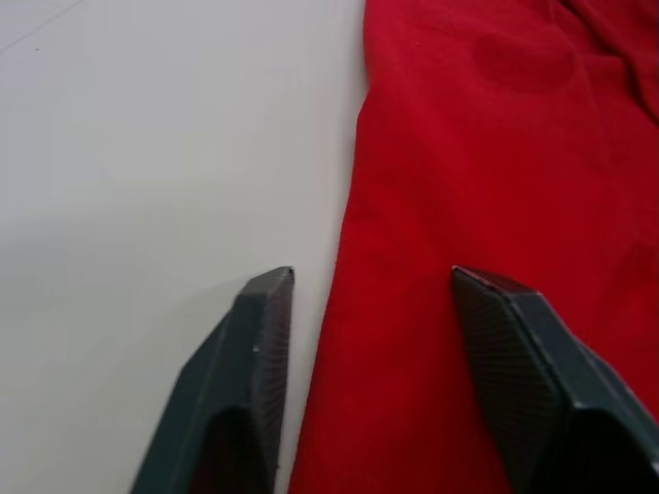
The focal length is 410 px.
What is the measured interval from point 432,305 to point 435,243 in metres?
0.02

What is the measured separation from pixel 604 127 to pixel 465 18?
0.07 meters

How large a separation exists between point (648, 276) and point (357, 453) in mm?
88

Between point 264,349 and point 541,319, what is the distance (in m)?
0.05

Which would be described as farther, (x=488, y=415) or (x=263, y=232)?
(x=263, y=232)

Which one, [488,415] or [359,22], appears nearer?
[488,415]

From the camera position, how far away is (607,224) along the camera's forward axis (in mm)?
110

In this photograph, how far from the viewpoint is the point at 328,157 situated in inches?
4.96

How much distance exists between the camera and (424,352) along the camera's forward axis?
0.09 metres

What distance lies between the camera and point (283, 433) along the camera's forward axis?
0.267ft

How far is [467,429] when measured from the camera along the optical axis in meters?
0.08

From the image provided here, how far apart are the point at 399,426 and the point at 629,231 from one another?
8.4 cm

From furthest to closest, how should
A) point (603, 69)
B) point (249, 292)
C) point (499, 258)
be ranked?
point (603, 69) > point (499, 258) > point (249, 292)

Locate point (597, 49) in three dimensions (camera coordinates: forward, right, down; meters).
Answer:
(0.151, 0.101, -0.074)

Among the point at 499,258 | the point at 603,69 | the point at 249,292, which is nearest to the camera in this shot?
the point at 249,292

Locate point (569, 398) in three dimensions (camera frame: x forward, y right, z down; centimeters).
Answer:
(5.6, 3.4, 2.1)

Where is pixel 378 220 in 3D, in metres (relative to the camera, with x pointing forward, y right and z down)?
(0.103, 0.012, -0.006)

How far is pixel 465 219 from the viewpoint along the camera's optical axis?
103 mm

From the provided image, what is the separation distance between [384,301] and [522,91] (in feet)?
0.30

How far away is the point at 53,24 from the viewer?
0.453 feet

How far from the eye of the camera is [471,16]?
0.537 ft

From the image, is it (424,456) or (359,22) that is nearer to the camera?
(424,456)

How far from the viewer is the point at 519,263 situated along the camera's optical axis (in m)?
0.10
